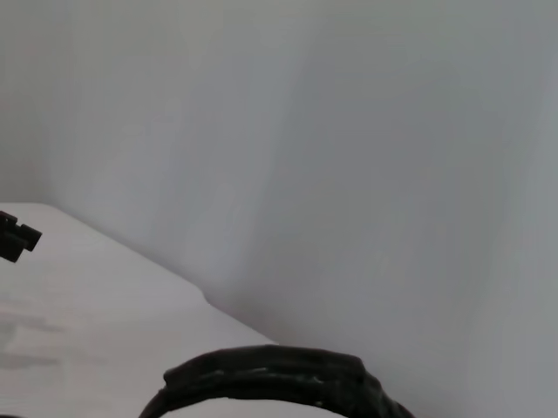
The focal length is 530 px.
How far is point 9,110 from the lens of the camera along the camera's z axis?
3.301ft

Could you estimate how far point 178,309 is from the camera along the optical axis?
0.621m

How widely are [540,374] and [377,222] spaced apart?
0.202 m

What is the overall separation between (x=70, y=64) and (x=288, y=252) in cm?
53.1

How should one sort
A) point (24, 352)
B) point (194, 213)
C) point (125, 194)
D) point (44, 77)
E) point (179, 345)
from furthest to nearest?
point (44, 77)
point (125, 194)
point (194, 213)
point (179, 345)
point (24, 352)

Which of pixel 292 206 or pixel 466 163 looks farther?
pixel 292 206

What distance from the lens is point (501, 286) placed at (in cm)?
47.8

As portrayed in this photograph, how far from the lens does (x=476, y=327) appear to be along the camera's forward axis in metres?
0.494

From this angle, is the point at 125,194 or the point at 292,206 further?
the point at 125,194

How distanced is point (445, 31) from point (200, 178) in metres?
0.364

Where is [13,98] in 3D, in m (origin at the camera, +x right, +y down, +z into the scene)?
(-0.504, -0.208, 0.990)

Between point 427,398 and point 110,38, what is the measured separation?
0.676 meters

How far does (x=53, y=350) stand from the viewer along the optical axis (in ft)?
1.527

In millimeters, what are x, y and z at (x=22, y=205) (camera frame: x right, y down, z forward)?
(-442, -8, 897)

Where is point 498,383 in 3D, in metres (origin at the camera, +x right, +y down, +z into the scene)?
(0.193, 0.157, 0.483)

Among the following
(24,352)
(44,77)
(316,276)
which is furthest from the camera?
(44,77)

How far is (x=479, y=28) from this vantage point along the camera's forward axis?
1.583 ft

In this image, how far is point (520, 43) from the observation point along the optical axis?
0.461m

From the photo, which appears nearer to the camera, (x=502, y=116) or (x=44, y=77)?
(x=502, y=116)

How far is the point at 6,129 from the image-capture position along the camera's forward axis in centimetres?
101.8

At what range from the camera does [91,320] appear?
538 millimetres

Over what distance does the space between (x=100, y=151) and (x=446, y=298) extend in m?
0.591

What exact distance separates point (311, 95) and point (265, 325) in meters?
0.283
